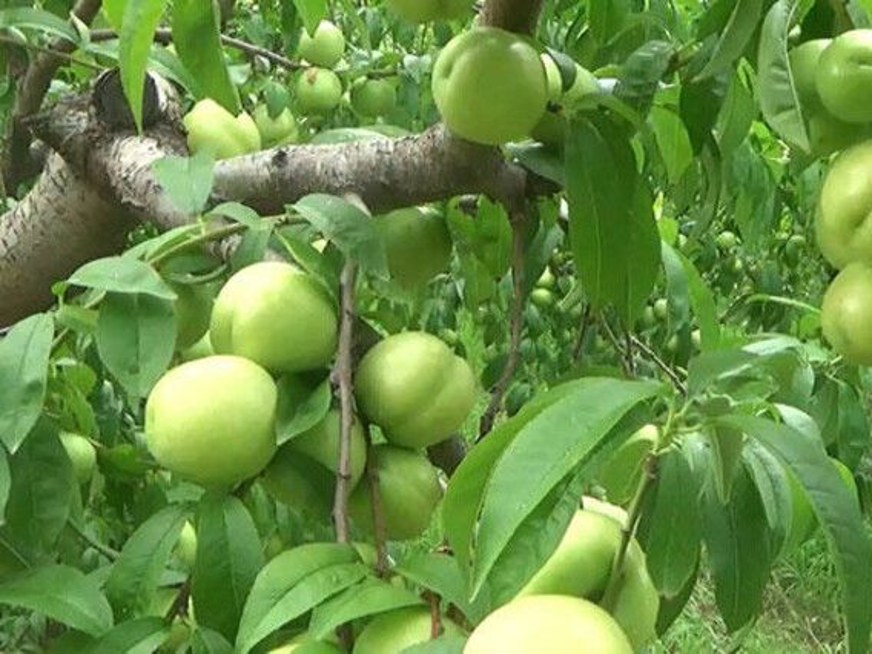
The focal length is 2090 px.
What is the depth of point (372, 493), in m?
0.825
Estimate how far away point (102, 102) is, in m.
1.144
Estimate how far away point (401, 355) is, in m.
0.842
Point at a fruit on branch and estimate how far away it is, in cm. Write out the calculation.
Location: (596, 567)
Endpoints: (567, 528), (654, 637)
Size in the image = √((654 − 567)² + (637 − 528)²) = 139 px
Physical size ≈ 4.8 cm
Depth = focal length × physical size ÷ size in the image = 2090 × 4.8 ÷ 139 = 72.2 cm
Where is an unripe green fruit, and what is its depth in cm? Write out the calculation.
Location: (212, 421)
Endpoints: (149, 449), (277, 392)
Size in the image = √((277 − 149)² + (449 − 392)²) = 140 px
Physical size ≈ 5.4 cm
Depth = focal length × physical size ÷ size in the image = 2090 × 5.4 ÷ 140 = 80.6 cm
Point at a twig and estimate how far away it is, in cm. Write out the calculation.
Location: (346, 399)
Endpoints: (340, 541), (349, 261)
Size in the image = √((349 − 340)² + (541 − 261)²) = 280 px
Physical size ≈ 10.9 cm
Depth = focal length × physical size ÷ size in the image = 2090 × 10.9 ÷ 280 = 81.4 cm
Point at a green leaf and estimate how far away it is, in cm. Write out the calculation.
Location: (548, 459)
Endpoints: (472, 581), (617, 379)
Size in the image = √((617 − 472)² + (581 − 379)²) = 249 px
Physical size ≈ 7.9 cm
Depth = focal length × physical size ÷ size in the image = 2090 × 7.9 ÷ 249 = 66.3 cm
